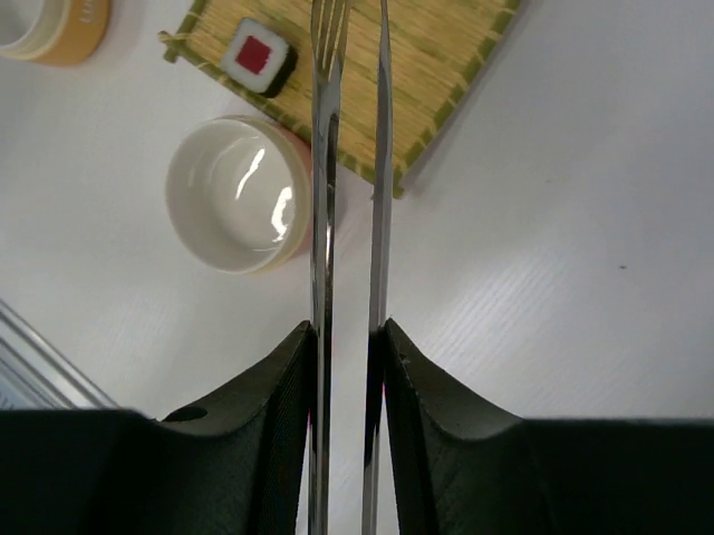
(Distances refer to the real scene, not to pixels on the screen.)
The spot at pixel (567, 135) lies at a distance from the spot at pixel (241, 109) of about 24.4 centimeters.
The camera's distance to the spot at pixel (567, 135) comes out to 28.7 centimeters.
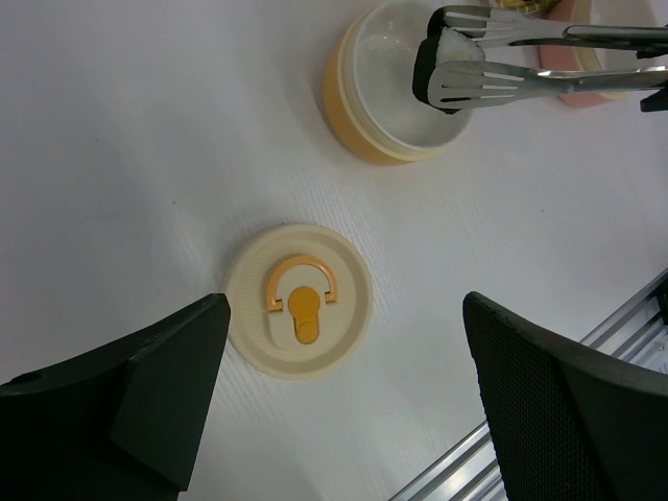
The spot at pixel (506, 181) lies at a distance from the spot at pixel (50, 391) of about 40.9 centimeters.
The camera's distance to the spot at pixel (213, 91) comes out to 28.5 centimeters.
